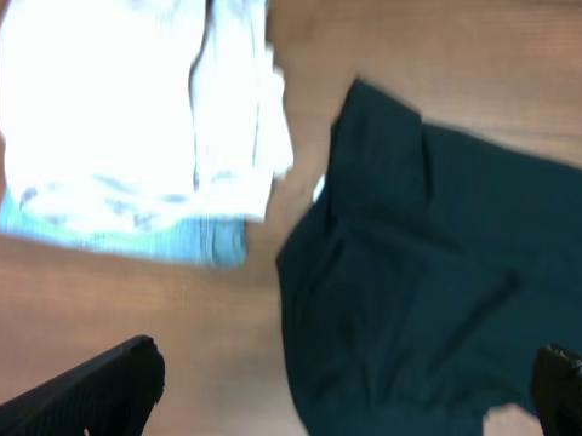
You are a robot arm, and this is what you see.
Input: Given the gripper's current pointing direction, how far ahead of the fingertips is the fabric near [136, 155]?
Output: 30.6 centimeters
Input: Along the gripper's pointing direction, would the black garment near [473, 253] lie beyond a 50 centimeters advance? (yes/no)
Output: No
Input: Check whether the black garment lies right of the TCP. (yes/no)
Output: Yes
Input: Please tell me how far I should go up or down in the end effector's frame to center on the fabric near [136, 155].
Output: 4.3 centimeters down
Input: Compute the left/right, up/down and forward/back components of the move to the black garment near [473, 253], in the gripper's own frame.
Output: 14.2 centimeters right, 15.8 centimeters down and 31.0 centimeters forward
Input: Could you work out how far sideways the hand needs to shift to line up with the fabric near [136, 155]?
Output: 20.9 centimeters left
